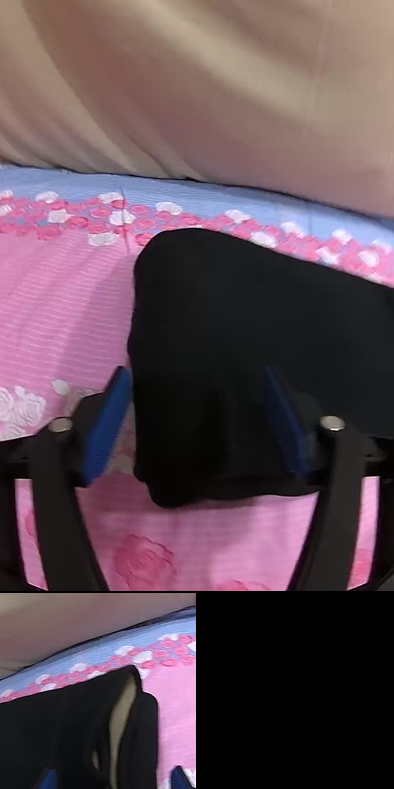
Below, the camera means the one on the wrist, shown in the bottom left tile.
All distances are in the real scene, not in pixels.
The straight-line distance between pixel x=192, y=595 and pixel x=12, y=664 is 0.456 m.
In terms of distance to the camera, between pixel x=175, y=753 and pixel x=192, y=595 the larger belongs to pixel x=192, y=595.
Pixel x=27, y=683 has a depth from the camera of 0.479 m.
Between pixel x=175, y=753 and pixel x=15, y=691, the distance is 0.390 m.
The camera sees pixel x=142, y=777 at a depth of 0.152 m.
From the camera's viewpoint, the closer of pixel x=168, y=602 and pixel x=15, y=691 is pixel x=168, y=602.
By my estimate, pixel x=12, y=664 is 0.526 m from the camera.
In the real scene, pixel x=168, y=602 and pixel x=27, y=683 are separated by 0.356 m, point to point.
